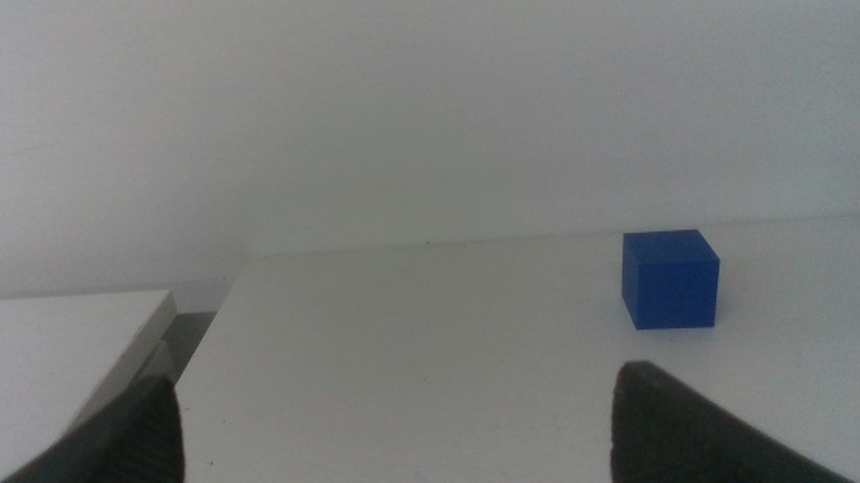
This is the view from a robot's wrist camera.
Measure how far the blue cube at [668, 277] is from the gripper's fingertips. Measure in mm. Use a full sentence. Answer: The blue cube at [668, 277] sits 394 mm from the gripper's fingertips.
